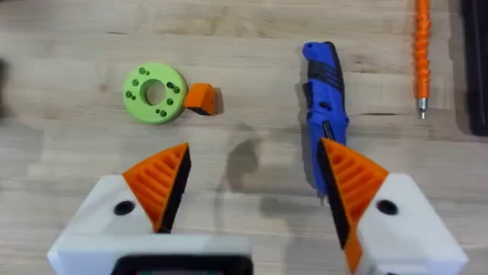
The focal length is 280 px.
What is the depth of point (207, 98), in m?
0.355
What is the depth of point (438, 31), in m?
0.399
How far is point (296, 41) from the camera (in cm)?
40.9
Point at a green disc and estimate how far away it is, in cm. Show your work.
Location: (158, 114)
Edges: (147, 122), (161, 64)
Size in the image = √((161 − 147)² + (122 − 64)²) = 60 px
Actual size ≈ 8.6 cm
Depth = focal length × actual size / size in the image = 280 × 8.6 / 60 = 40.1 cm
